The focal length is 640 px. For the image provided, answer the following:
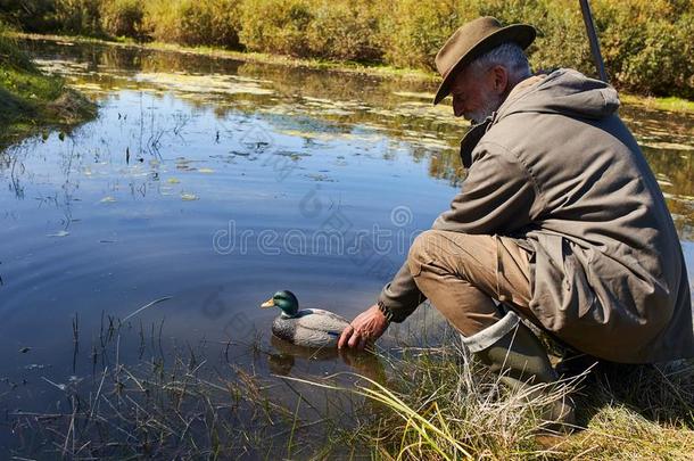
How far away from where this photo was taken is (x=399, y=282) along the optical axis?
3236 millimetres

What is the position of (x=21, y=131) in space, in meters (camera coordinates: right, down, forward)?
(-4.33, -1.31, 8.45)

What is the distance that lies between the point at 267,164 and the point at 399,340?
451cm

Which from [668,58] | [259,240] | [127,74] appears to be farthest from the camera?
[668,58]

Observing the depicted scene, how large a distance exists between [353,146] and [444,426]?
285 inches

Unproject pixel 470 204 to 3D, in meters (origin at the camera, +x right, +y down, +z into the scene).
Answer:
(0.55, -0.12, 2.84)

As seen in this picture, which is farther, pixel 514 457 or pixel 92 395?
pixel 92 395

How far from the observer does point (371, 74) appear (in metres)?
25.6

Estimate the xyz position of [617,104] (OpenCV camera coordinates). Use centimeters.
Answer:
(113, -53, 267)

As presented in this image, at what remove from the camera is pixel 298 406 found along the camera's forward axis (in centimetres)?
308

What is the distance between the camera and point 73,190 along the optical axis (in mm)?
6203

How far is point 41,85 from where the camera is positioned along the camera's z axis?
34.3 feet

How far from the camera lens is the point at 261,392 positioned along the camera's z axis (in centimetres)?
322

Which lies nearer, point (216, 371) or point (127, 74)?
point (216, 371)

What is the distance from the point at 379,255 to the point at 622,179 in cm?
290

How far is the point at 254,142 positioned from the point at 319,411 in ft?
21.3

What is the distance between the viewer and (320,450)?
2.77 meters

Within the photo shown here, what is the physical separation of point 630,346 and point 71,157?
663 centimetres

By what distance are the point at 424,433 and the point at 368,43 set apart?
28607mm

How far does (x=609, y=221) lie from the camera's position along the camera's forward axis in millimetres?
2580

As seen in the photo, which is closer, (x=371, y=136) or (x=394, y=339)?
(x=394, y=339)

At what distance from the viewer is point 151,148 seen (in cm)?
838

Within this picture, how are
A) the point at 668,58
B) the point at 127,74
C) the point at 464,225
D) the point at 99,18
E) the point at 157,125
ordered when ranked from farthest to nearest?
the point at 99,18
the point at 668,58
the point at 127,74
the point at 157,125
the point at 464,225
